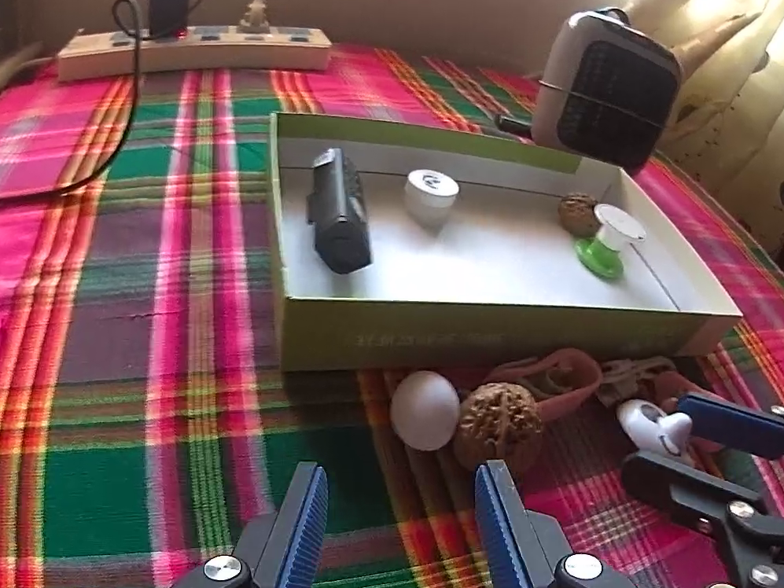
1. Range to the walnut at (498, 422), in inches?
5.7 inches
2. How far off is the white ball at (428, 409) from whoever took this picture, in inches?
5.8 inches
3. Find the true width of the white ball at (428, 409). In inches, please.
0.9 inches
